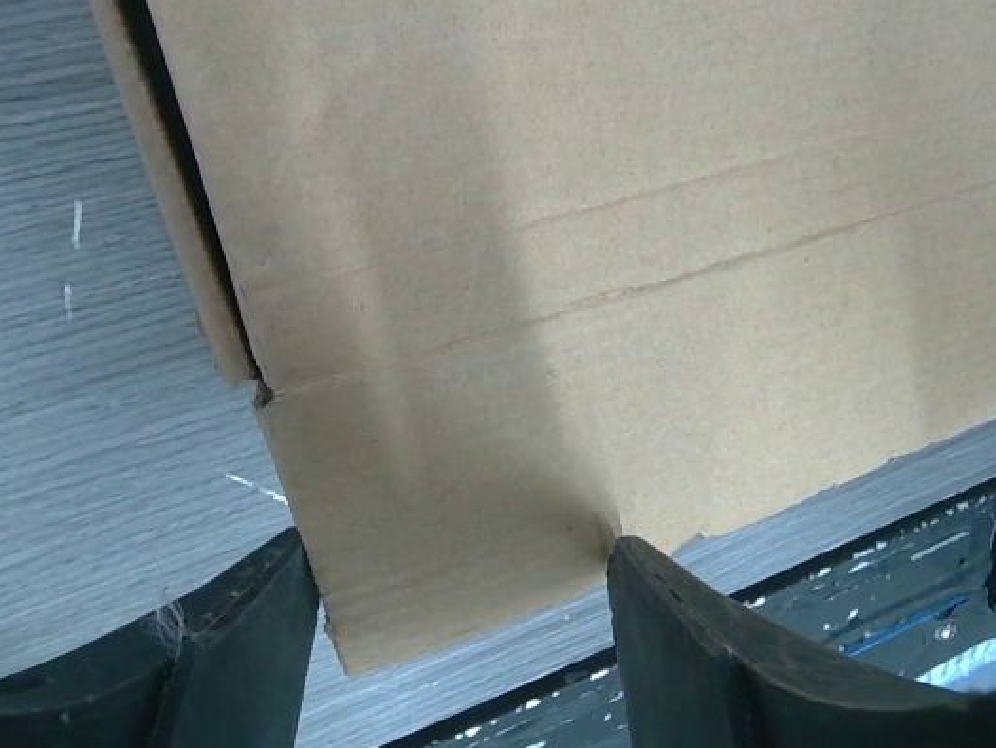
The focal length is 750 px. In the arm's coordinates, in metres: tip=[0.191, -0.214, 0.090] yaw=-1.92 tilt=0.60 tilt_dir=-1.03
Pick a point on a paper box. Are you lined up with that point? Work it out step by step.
Paper box: pixel (585, 221)
Spot straight below the gripper: (458, 536)
Error right in the picture ≈ 0.023 m
Error up in the picture ≈ 0.060 m
Picture right, in the arm's axes = (cos(yaw), sin(yaw)) = (cos(-1.92), sin(-1.92)) = (-0.342, -0.940)
Picture up, in the arm's axes = (-sin(yaw), cos(yaw)) = (0.940, -0.342)
Move = error right × picture right + error up × picture up = 0.023 × (-0.342, -0.940) + 0.060 × (0.940, -0.342) = (0.049, -0.042) m
Target = tip + move = (0.191, -0.214) + (0.049, -0.042) = (0.240, -0.256) m
Length of the move = √(0.049² + (-0.042)²) = 0.065 m
Lined up (within 0.02 m)? 0.065 ≥ 0.02, so no
